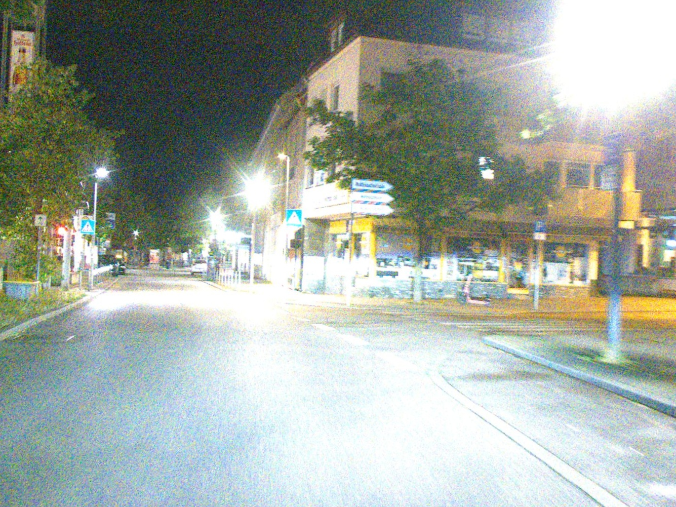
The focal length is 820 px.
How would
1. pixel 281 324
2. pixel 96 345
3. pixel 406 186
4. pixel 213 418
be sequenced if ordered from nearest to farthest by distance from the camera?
pixel 213 418
pixel 96 345
pixel 281 324
pixel 406 186

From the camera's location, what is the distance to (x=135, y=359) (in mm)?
11363

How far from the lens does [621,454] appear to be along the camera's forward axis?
6264 millimetres

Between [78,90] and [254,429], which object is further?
[78,90]

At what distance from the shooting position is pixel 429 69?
32289 millimetres

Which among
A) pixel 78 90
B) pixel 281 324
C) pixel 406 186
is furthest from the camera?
pixel 406 186

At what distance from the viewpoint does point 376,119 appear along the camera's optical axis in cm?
3166

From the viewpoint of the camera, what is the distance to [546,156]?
33811 mm

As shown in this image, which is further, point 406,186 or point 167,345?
point 406,186

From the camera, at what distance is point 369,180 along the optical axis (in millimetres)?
26587

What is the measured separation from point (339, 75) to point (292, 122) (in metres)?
12.6

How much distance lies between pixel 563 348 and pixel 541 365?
1394 millimetres

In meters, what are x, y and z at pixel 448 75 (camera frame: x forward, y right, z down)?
(27.25, 3.71, -5.67)

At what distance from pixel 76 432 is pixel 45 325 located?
9598 millimetres

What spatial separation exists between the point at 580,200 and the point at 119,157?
1813cm

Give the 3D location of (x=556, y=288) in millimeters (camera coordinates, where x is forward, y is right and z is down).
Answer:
(35129, 9378, 1436)

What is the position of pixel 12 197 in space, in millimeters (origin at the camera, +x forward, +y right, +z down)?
(16812, -6692, -1106)

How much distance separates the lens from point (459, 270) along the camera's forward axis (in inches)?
1354

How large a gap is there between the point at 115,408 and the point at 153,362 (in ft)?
11.0

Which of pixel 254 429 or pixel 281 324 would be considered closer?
pixel 254 429

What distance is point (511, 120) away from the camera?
3333 cm

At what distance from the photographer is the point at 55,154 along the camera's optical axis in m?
23.7

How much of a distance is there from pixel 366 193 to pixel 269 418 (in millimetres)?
19486
